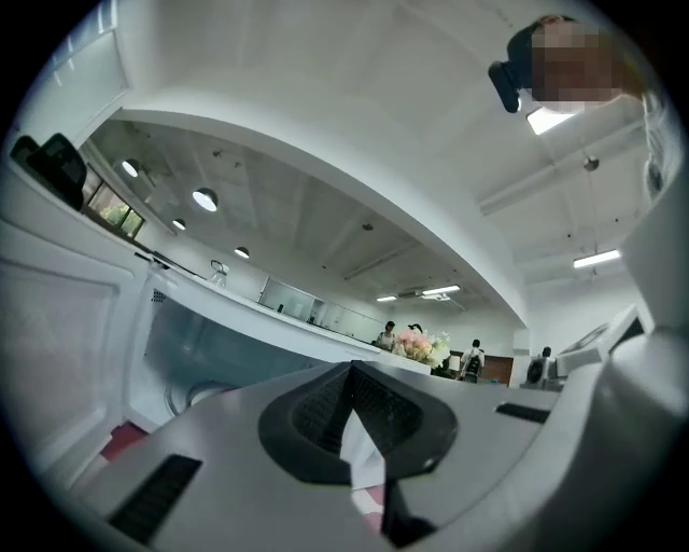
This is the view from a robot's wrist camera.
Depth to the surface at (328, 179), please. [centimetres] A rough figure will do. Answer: 128
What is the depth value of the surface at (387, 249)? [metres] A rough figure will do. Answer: 3.72
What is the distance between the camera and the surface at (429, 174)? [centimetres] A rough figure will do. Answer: 160
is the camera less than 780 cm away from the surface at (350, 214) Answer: yep
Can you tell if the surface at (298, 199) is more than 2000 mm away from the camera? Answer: yep
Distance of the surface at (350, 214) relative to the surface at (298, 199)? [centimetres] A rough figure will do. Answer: 114
